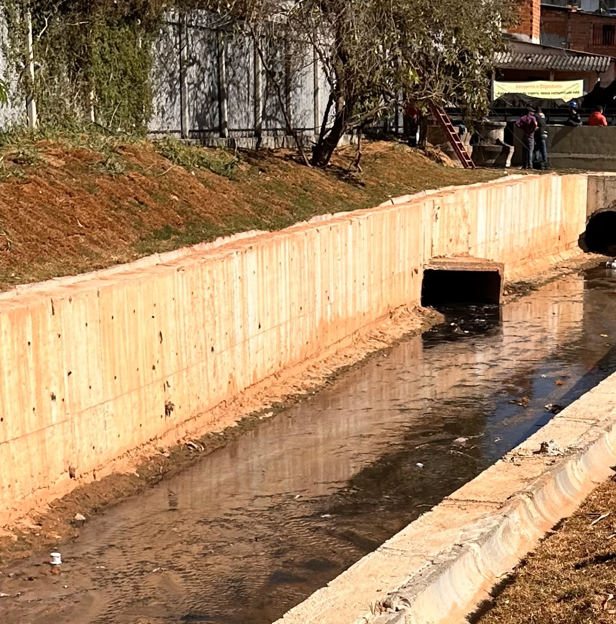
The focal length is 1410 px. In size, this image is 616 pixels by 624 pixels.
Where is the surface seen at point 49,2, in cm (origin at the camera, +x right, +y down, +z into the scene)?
(-378, -453, 2111)

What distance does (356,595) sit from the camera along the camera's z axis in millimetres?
6808

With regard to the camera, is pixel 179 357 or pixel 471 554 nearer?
pixel 471 554

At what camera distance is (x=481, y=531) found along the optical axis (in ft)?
25.3

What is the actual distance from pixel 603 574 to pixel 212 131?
798 inches

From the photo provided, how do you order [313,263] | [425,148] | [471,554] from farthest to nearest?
[425,148] → [313,263] → [471,554]

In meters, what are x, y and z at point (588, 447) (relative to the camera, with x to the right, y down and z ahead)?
(1.93, 0.93, 9.56)

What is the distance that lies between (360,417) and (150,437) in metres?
3.09

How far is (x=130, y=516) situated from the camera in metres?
11.7

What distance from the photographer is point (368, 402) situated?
16.5 m

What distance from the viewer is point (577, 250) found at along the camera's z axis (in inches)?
1367

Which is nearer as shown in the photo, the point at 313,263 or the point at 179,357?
the point at 179,357

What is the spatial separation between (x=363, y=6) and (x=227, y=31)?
265 cm

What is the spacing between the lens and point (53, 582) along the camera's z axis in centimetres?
1002

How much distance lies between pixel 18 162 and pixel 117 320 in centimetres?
612

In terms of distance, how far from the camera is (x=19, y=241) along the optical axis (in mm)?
15969

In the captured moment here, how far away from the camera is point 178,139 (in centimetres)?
2479

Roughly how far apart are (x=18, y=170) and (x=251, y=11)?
1004cm

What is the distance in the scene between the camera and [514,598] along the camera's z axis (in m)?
7.20

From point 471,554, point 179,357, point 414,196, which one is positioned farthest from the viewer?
point 414,196

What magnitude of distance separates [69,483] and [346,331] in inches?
310

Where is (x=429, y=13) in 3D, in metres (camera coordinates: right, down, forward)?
(2.47, -6.03, 28.59)

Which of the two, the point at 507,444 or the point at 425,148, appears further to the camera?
the point at 425,148
